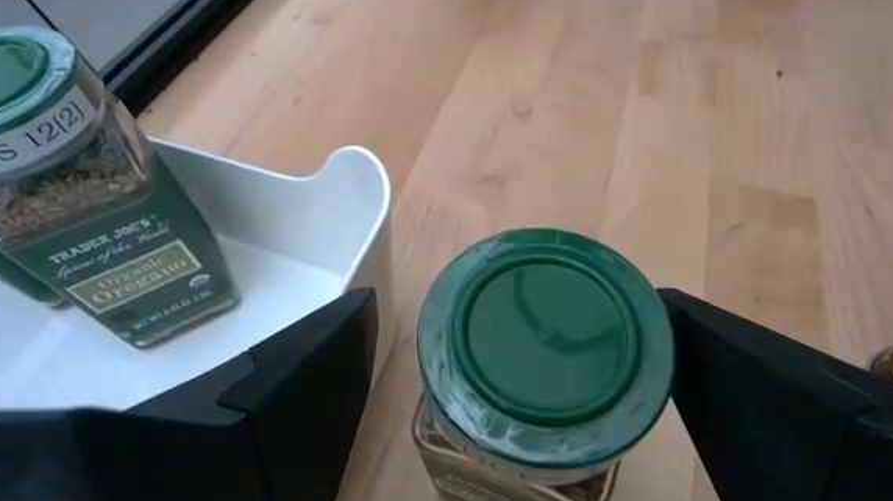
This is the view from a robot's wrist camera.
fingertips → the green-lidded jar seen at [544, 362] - 0.03 meters
